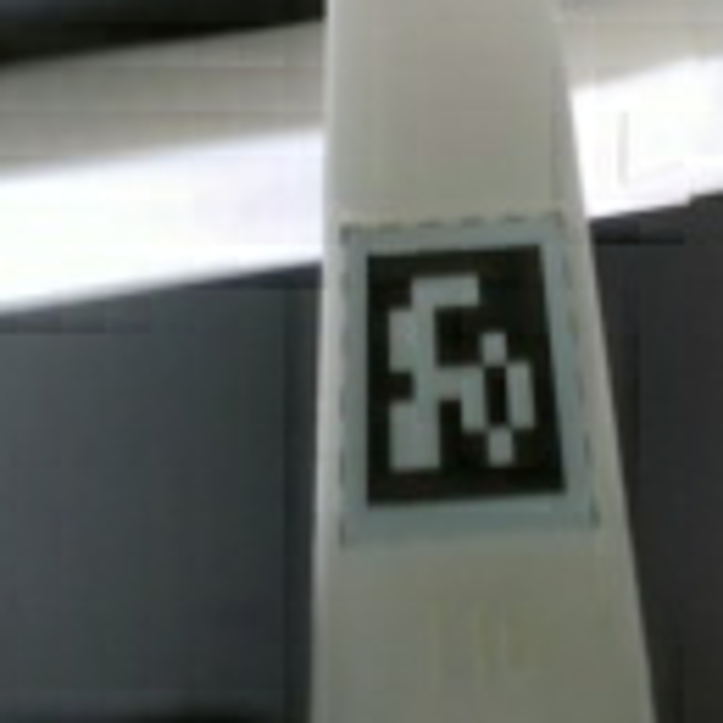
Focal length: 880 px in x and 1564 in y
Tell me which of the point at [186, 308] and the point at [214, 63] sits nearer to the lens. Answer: the point at [214, 63]
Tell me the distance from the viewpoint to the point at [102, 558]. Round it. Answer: 0.30 m
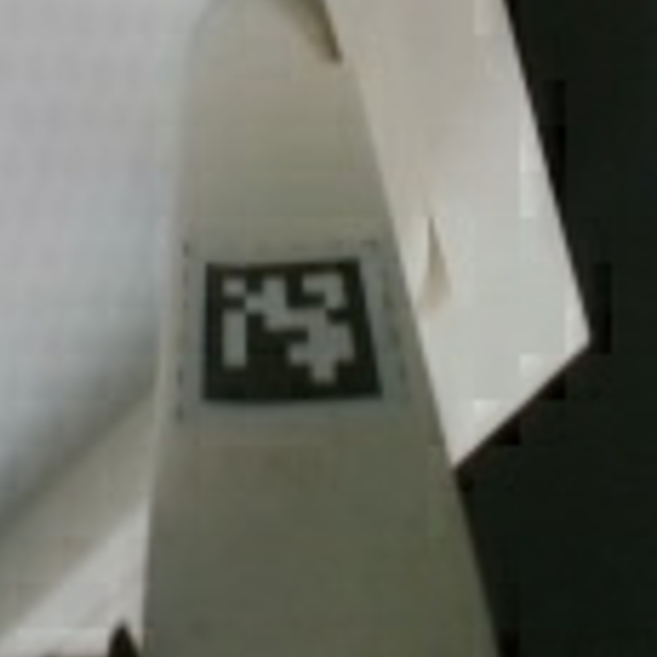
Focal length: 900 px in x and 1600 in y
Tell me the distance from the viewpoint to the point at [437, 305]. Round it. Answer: 0.18 m
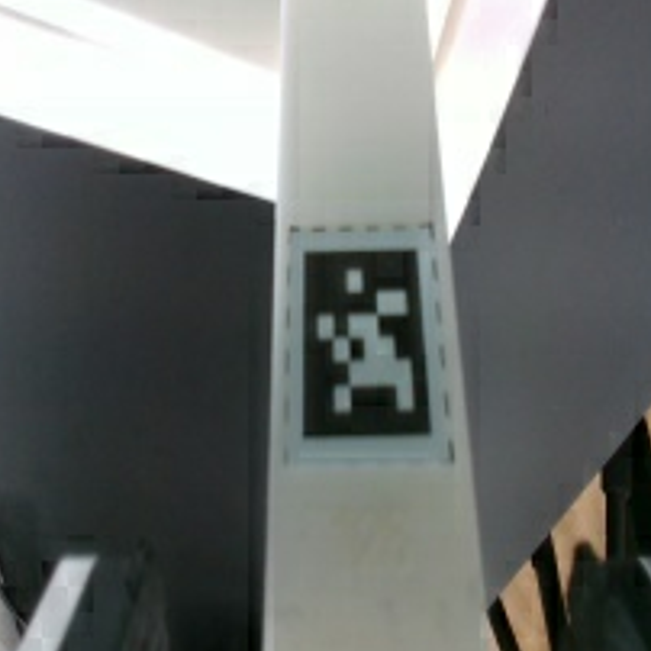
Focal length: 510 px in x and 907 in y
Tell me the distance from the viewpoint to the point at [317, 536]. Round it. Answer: 0.07 m
